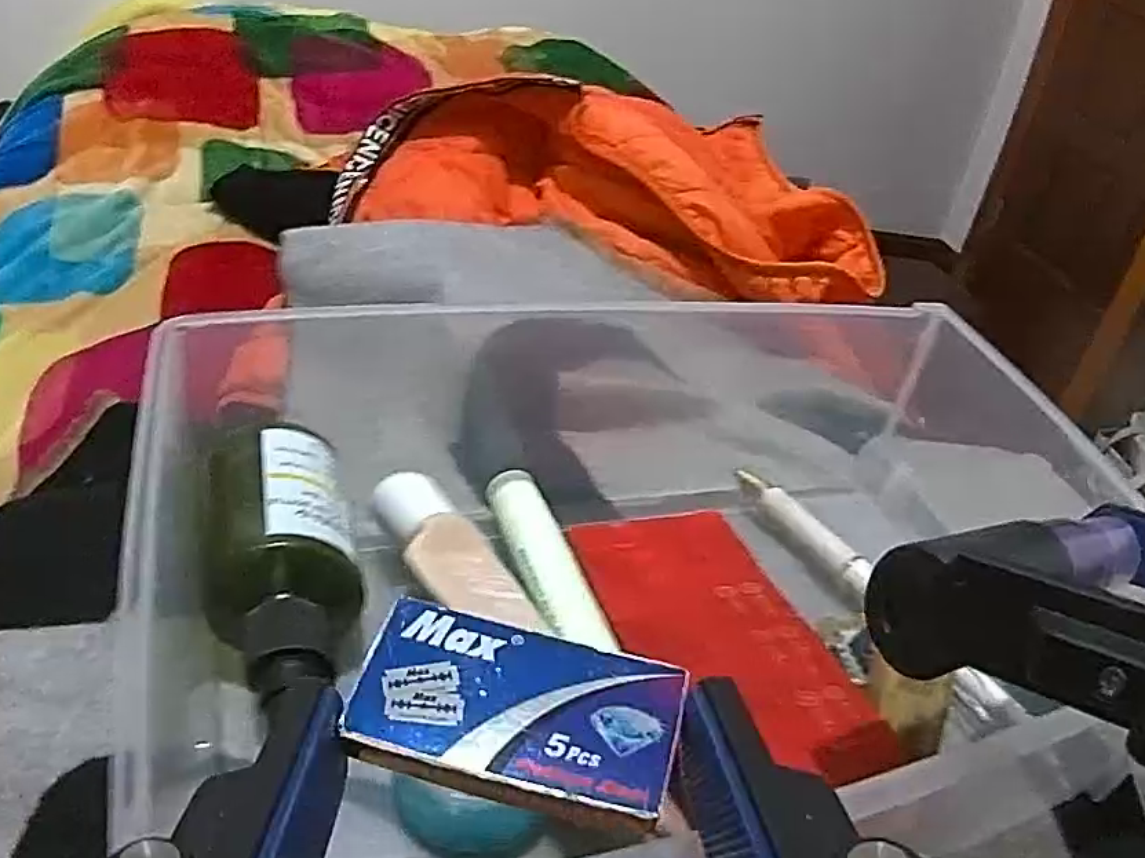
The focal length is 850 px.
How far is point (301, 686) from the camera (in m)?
0.113
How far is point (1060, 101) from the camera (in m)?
1.776
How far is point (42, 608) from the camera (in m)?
0.218
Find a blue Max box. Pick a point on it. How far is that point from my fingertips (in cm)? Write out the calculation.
Where the fingertips would meet: pixel (516, 706), depth ≈ 13.1 cm
Blue Max box: pixel (459, 700), depth ≈ 12.0 cm
Ahead = object depth − fingertip depth = 12.0 − 13.1 = -1.1 cm
Right of the fingertips ≈ -0.8 cm
Down from the fingertips ≈ -0.4 cm
Distance = √(ahead² + right² + down²) = √((-1.1)² + (-0.8)² + (-0.4)²) = 1.4 cm
